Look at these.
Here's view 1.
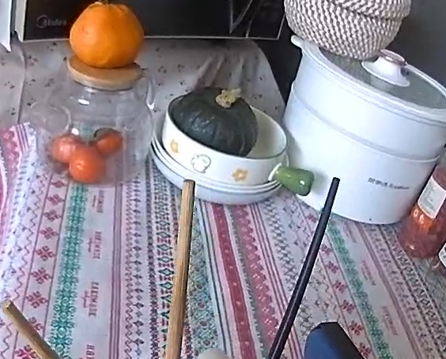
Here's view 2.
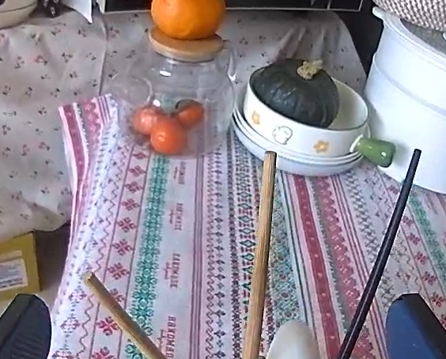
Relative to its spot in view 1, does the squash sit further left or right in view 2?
right

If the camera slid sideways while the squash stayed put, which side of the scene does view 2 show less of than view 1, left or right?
right

